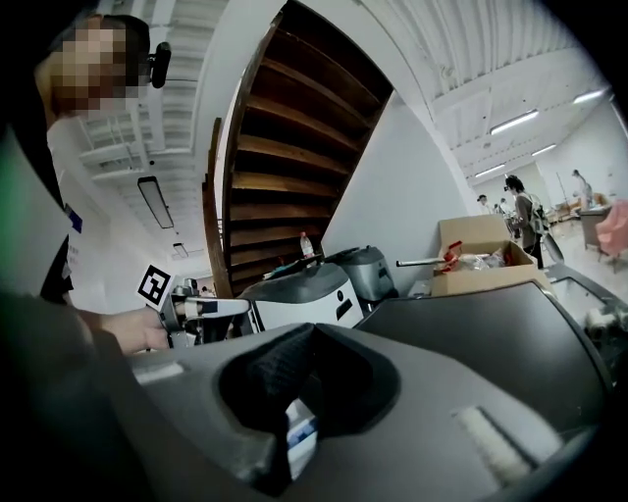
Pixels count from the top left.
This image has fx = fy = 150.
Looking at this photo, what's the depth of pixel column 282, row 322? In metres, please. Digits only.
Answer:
0.565
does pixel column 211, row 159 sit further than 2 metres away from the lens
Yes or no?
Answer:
no
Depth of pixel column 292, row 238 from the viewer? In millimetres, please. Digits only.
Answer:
1866
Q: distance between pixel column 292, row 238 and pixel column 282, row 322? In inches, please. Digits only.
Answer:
54.4
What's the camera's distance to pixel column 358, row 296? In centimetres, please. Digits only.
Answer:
113.0
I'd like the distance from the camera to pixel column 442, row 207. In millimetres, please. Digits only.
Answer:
1074
